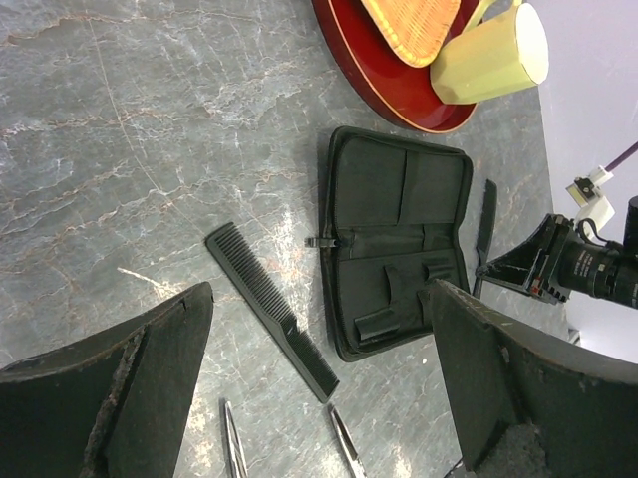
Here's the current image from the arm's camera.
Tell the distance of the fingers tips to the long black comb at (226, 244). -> ~16.4 centimetres
